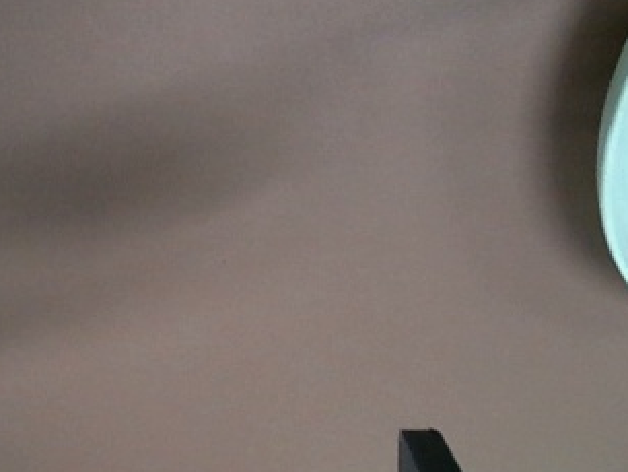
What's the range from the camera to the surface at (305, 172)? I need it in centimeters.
27.0 centimeters.
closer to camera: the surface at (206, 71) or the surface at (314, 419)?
The surface at (206, 71).
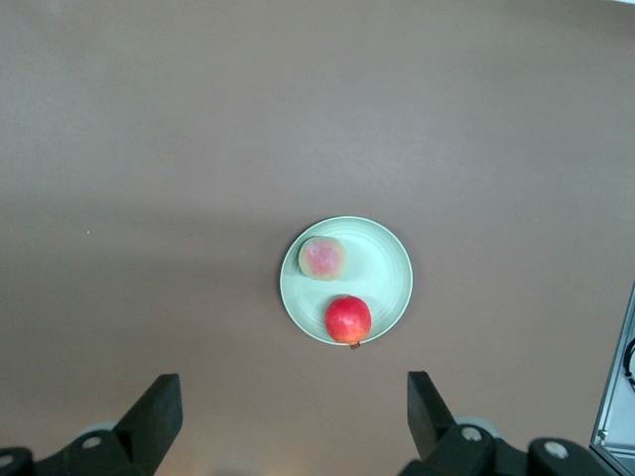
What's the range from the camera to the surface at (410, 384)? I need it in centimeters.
14.2 centimeters.
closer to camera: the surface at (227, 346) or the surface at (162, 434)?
The surface at (162, 434).
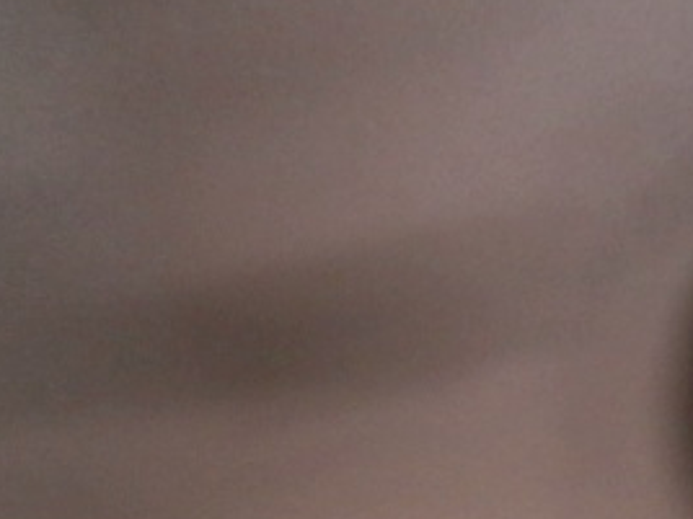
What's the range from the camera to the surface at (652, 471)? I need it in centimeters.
29.2 centimeters.
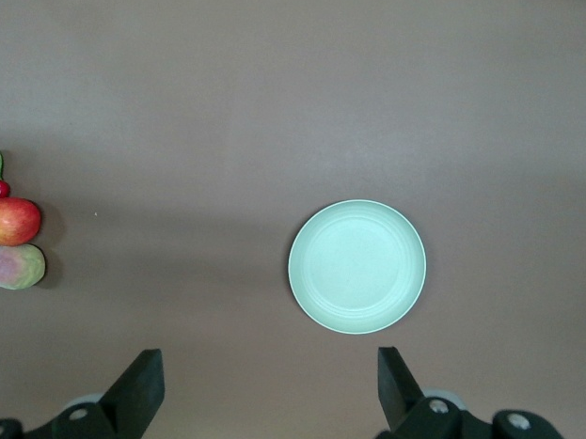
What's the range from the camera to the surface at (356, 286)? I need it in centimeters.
61.1 centimeters.
